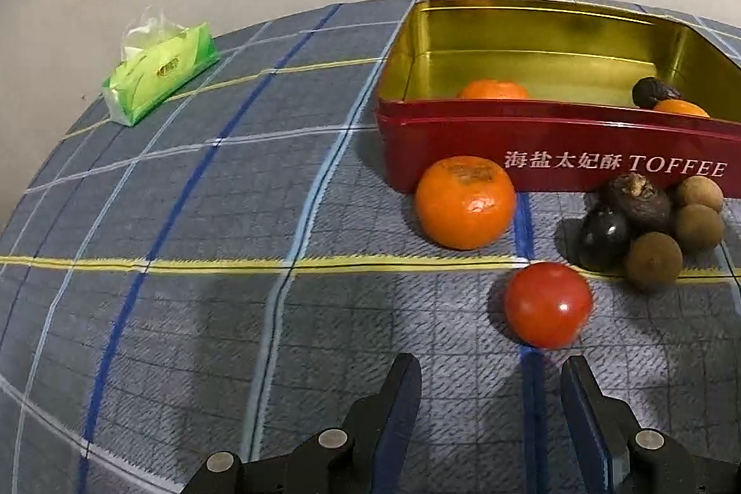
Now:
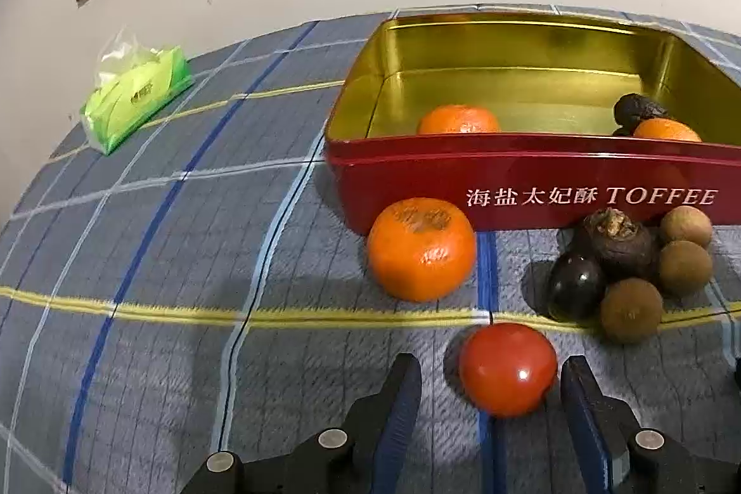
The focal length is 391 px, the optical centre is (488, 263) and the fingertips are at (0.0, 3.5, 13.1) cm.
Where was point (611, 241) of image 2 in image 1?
[635, 201]
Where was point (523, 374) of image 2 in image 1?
[564, 307]
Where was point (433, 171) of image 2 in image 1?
[474, 133]
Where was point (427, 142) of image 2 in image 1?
[470, 106]
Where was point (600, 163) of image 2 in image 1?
[624, 133]
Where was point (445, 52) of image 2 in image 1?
[473, 34]
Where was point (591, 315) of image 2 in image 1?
[618, 265]
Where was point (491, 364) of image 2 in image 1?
[533, 298]
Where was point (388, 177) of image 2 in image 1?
[434, 137]
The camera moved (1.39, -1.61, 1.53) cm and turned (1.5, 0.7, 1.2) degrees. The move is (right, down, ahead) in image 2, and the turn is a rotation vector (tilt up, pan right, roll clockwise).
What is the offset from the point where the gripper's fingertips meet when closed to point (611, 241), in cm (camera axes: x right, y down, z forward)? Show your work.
Same point in image 1: (635, 201)
Lens distortion: too large to triangulate
Estimated depth ≈ 15.1 cm
Right of the camera ≈ 4.9 cm
Down from the camera ≈ -0.9 cm
Offset = (right, down, depth) − fingertips = (4.9, -0.9, 15.1) − (0.0, 3.5, 13.1) = (4.9, -4.4, 2.0) cm
If I closed now, would that point be between the fingertips? no
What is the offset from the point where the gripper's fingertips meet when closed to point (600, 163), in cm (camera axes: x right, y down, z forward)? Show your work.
Same point in image 1: (624, 133)
Lens distortion: too large to triangulate
Estimated depth ≈ 15.0 cm
Right of the camera ≈ 4.6 cm
Down from the camera ≈ -4.0 cm
Offset = (right, down, depth) − fingertips = (4.6, -4.0, 15.0) − (0.0, 3.5, 13.1) = (4.6, -7.5, 1.9) cm
If I closed now, would that point be between the fingertips? no
